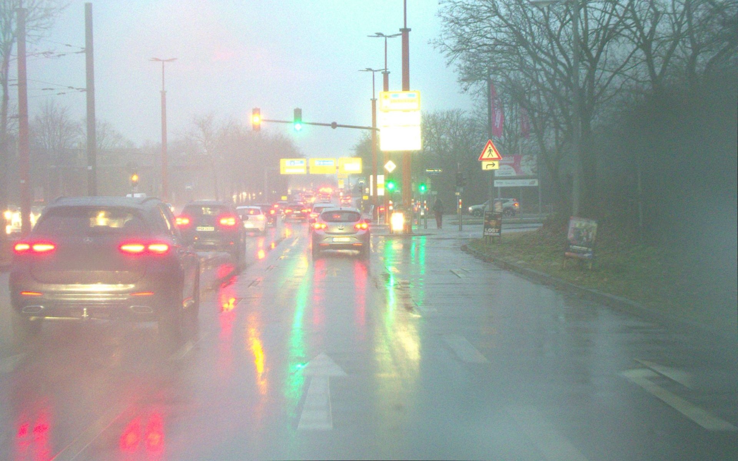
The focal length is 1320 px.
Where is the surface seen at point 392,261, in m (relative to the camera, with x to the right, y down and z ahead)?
(1.27, 1.77, 65.48)

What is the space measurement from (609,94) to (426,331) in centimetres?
2237

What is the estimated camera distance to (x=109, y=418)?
44.5ft

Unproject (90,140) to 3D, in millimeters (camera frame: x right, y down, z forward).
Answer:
(-2855, -877, 13601)

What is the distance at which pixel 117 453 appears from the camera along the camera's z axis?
13.6m

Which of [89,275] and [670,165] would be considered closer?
[89,275]

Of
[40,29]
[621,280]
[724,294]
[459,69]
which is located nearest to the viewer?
[724,294]

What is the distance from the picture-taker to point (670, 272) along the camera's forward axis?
26419mm

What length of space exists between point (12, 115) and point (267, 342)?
16.8m

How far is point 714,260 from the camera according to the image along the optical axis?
2763 centimetres

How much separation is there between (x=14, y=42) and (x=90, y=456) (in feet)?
75.7

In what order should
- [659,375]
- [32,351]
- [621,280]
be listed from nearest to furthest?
[659,375] → [32,351] → [621,280]

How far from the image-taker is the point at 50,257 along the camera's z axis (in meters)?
13.6

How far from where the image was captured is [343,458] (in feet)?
211

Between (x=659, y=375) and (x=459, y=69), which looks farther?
(x=459, y=69)

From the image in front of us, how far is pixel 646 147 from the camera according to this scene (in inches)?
1388

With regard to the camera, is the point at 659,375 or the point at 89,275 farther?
the point at 89,275

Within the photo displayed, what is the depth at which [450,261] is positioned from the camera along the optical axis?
65.3 metres

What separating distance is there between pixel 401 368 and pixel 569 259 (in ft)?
109

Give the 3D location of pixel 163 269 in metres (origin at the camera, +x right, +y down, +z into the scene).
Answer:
(-2.10, 0.46, 13.69)

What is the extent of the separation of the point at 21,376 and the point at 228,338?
2138 mm

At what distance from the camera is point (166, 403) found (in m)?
13.6

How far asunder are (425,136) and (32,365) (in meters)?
52.3
